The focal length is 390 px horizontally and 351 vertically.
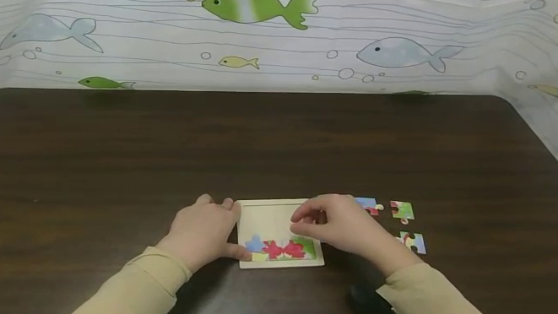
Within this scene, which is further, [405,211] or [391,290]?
[405,211]

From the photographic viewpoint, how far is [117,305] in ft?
1.23

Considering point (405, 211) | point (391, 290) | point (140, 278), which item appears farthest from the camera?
point (405, 211)

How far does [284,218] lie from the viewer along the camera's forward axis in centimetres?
57.3

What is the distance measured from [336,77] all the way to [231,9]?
0.789 ft

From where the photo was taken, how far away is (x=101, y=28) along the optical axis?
585mm

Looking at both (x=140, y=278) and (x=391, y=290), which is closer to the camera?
(x=140, y=278)

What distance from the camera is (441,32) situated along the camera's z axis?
0.63 meters

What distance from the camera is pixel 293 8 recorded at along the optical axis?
22.80 inches

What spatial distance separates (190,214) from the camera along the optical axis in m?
0.47

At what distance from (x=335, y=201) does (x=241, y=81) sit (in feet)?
1.05

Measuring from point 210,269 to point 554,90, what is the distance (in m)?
0.66

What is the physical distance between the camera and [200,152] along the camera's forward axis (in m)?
0.64

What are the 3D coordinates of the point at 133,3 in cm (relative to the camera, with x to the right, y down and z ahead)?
(-21.9, -25.5, 54.7)

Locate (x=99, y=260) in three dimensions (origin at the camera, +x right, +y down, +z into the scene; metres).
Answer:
(-0.230, 0.148, 0.503)

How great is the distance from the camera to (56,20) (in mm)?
563

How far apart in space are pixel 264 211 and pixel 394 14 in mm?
388

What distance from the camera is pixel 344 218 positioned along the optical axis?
483 mm

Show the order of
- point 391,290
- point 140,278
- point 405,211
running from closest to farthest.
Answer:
1. point 140,278
2. point 391,290
3. point 405,211

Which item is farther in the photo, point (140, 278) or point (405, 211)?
point (405, 211)

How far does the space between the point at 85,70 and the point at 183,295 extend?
1.488 feet

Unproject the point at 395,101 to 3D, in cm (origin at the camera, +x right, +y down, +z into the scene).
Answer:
(23.9, -12.8, 82.8)

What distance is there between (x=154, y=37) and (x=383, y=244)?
47.3 centimetres
